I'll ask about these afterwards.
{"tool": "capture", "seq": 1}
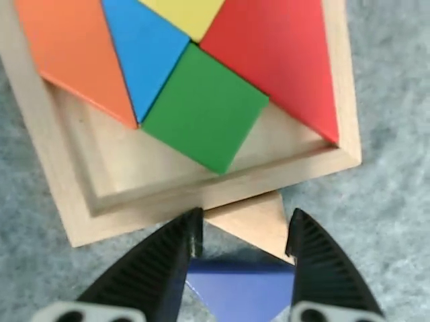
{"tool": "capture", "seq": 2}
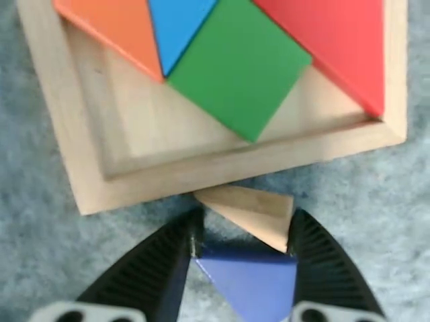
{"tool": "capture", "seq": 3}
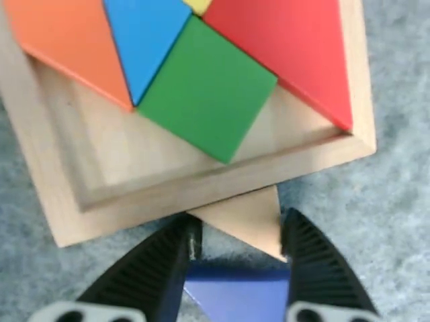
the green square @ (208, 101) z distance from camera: 9.8 centimetres.
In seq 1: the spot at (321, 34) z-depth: 11.4 centimetres.
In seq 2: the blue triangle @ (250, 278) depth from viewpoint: 12.0 centimetres.
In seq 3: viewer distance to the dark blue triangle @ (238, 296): 12.1 centimetres.
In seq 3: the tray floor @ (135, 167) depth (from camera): 10.3 centimetres.
